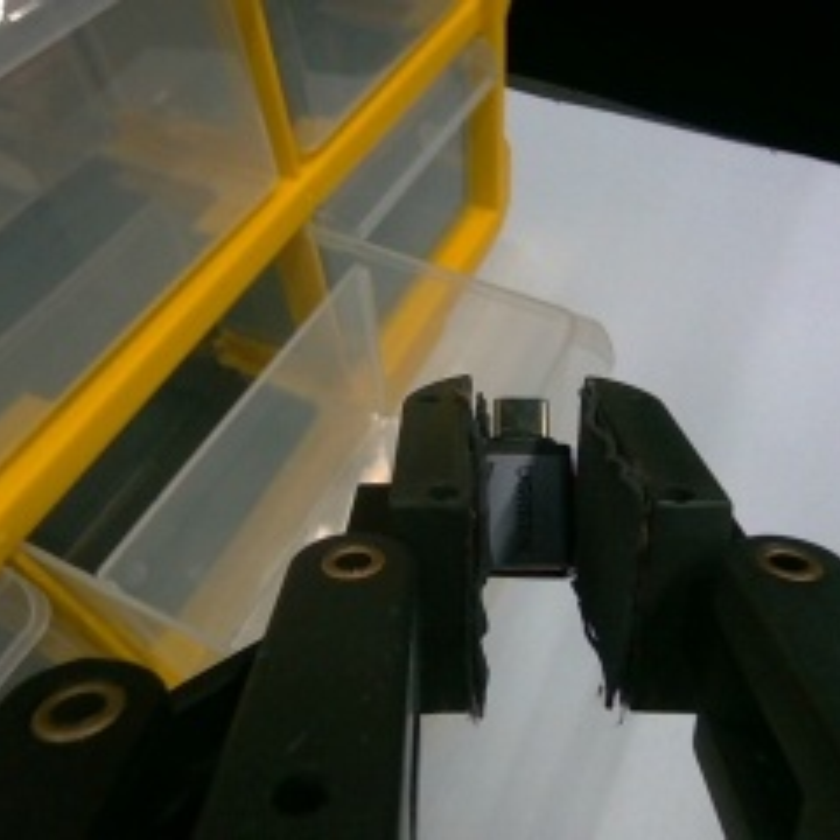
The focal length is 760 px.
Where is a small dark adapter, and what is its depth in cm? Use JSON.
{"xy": [526, 509], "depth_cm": 9.1}
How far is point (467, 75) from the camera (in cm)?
27.9
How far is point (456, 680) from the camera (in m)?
0.081
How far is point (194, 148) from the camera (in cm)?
17.6
